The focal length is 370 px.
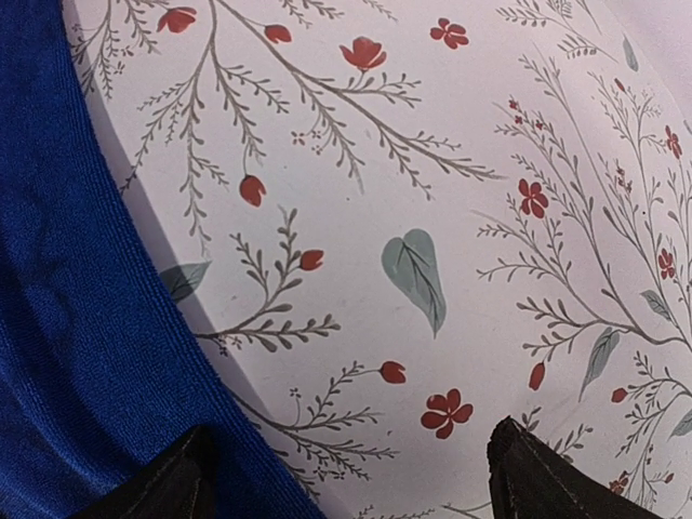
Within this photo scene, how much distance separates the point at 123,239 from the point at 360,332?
0.075m

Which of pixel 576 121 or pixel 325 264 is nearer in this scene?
pixel 325 264

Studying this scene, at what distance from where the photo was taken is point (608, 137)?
0.439ft

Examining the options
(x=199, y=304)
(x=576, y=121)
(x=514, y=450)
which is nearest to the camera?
(x=514, y=450)

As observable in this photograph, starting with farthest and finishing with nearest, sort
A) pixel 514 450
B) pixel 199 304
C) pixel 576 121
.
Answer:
pixel 576 121 > pixel 199 304 > pixel 514 450

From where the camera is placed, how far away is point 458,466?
0.106 metres

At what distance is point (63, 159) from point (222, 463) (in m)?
0.107

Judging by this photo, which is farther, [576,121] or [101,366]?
[576,121]

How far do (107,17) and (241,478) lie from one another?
17.8 centimetres

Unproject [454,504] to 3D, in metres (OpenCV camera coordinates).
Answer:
(0.037, 0.086, 0.104)

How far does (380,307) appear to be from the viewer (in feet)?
0.358

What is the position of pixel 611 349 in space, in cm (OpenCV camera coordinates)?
(10.7, 3.8, 12.1)

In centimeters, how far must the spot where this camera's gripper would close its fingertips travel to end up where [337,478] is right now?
1.8

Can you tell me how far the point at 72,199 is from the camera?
0.092 metres

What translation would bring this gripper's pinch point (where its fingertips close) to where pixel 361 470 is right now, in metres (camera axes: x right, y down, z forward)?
(0.003, 0.014, 0.008)

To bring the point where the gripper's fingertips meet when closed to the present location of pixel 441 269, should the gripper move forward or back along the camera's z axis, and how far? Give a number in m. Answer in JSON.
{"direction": "forward", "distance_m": 0.020}

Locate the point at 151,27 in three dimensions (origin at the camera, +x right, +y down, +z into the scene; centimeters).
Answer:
(-7.6, -8.9, 10.9)

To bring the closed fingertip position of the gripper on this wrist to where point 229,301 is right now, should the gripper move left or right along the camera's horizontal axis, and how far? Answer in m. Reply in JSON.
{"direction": "left", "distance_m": 0.036}

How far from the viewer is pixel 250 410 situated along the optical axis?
0.100m

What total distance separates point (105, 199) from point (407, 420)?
0.113m

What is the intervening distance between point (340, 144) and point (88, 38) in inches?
4.56

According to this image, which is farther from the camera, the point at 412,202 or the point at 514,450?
the point at 412,202

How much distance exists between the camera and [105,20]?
0.107 m

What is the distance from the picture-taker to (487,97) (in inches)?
4.92

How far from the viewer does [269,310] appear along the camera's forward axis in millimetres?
104

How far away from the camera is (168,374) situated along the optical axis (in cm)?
9.2
